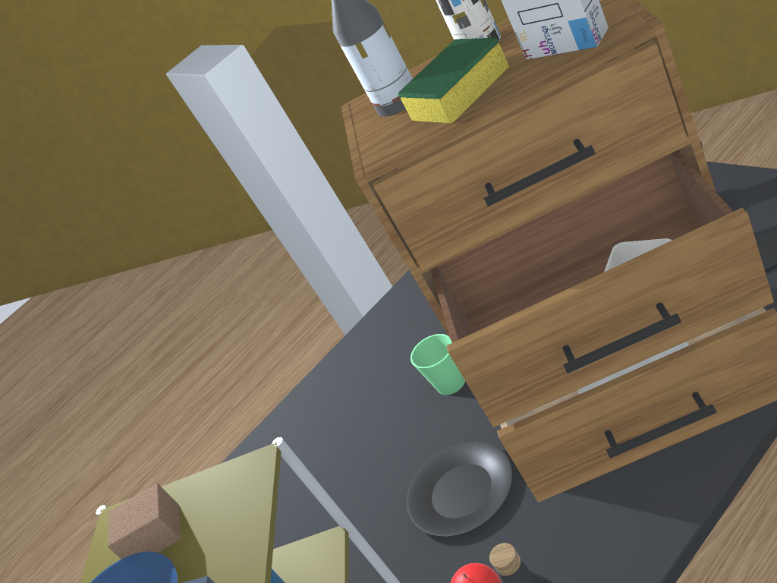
depth reading for the box at pixel (144, 523): 1017 millimeters
lens-to-sponge at pixel (454, 80) distance: 985 millimeters
shallower of point (457, 8) and the cup at pixel (441, 371): point (457, 8)
the plate at pixel (459, 488) distance from lens: 1385 millimeters
distance from camera to point (764, 336): 998 millimeters
spatial distance the plate at pixel (459, 488) to the sponge at pixel (454, 80): 668 millimeters
point (542, 51) camera depth: 1012 millimeters
